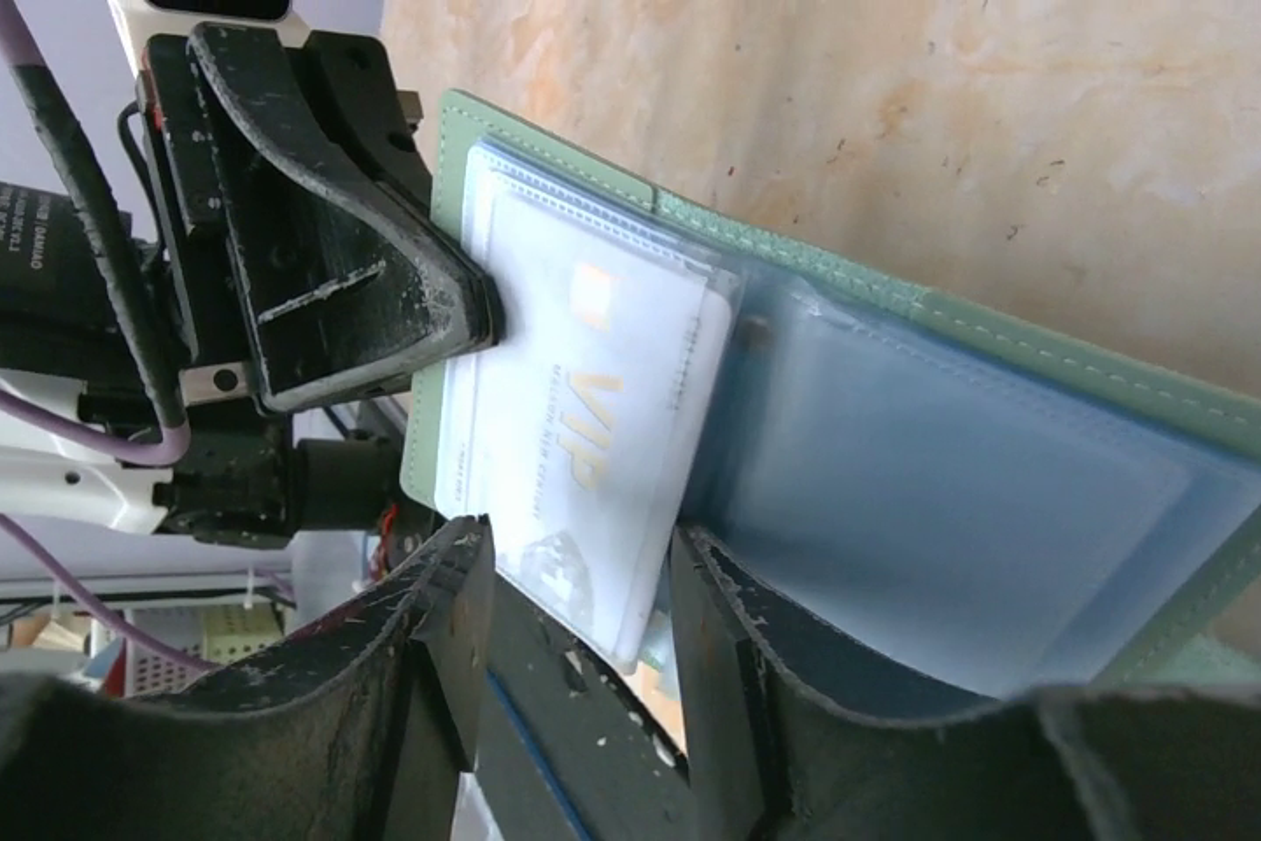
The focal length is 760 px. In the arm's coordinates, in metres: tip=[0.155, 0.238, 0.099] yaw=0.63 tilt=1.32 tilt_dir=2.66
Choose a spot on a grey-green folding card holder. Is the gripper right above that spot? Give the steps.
Grey-green folding card holder: at (1253, 430)
Where the gripper would land: (598, 530)
Offset right in the picture ≈ 0.094 m
Offset up in the picture ≈ 0.010 m
Picture right, in the arm's axes = (cos(yaw), sin(yaw)) = (cos(0.63), sin(0.63)) = (0.808, 0.589)
Picture up, in the arm's axes = (-sin(yaw), cos(yaw)) = (-0.589, 0.808)
Move = offset right × picture right + offset up × picture up = 0.094 × (0.808, 0.589) + 0.010 × (-0.589, 0.808) = (0.070, 0.063) m
New position = tip + move = (0.155, 0.238) + (0.070, 0.063) = (0.225, 0.301) m
Length of the move = √(0.070² + 0.063²) = 0.094 m
Lined up (within 0.02 m)? 0.094 ≥ 0.02, so no
